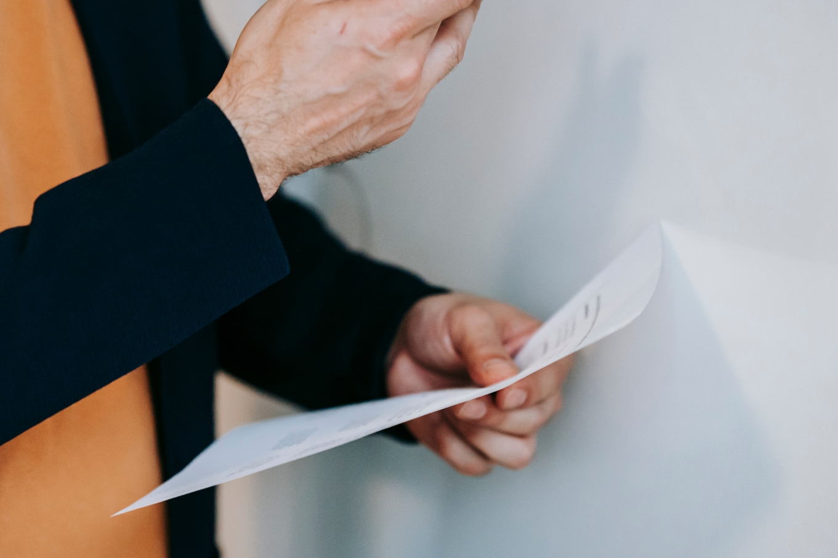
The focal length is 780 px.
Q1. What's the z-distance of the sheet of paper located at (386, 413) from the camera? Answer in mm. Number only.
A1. 461

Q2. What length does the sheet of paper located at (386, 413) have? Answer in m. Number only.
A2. 0.343

